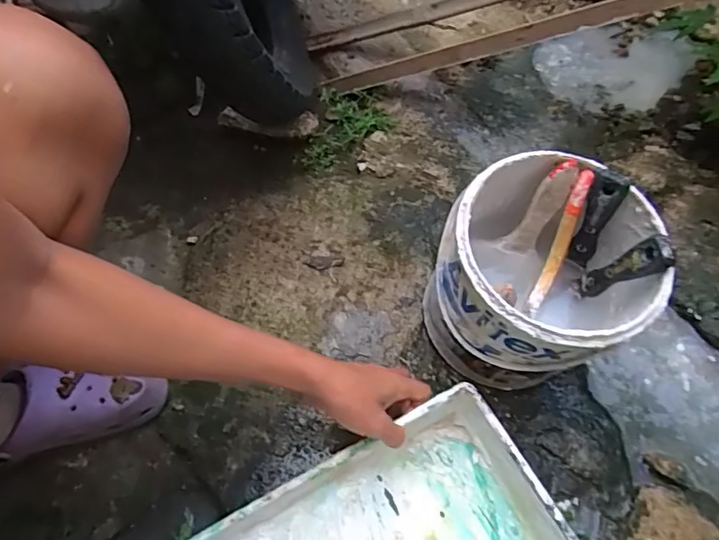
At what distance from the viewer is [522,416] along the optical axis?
557 mm

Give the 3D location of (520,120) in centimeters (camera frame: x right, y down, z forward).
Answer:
(25.0, -23.2, 79.9)

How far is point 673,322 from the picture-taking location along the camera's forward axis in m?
0.619

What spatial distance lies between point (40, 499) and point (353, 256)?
1.380ft

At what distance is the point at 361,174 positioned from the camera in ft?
2.385

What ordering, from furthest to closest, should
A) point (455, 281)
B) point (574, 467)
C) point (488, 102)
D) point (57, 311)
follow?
point (488, 102), point (574, 467), point (455, 281), point (57, 311)

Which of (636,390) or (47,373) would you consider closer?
(47,373)

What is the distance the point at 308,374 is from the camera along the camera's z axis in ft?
1.330

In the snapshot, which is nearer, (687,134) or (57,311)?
(57,311)

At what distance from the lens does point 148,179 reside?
0.755 m

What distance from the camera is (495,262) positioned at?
543mm

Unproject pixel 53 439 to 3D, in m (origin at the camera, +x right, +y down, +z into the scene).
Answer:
(-0.304, 0.168, 0.515)

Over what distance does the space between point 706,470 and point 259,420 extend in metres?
0.463

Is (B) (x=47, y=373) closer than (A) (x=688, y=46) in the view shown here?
Yes

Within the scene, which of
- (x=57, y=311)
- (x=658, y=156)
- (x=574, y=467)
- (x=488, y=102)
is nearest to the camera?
(x=57, y=311)

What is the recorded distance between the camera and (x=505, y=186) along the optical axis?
1.668 ft

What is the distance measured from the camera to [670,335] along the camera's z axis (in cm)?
61.5

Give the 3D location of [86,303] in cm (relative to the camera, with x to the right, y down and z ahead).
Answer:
(-17.0, 2.1, 32.1)

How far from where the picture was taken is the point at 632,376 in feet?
1.940

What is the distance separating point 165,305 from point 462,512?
1.140ft

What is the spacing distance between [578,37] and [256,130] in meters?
0.610

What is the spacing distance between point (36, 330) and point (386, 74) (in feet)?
2.092

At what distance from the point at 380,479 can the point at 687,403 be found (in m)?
0.351
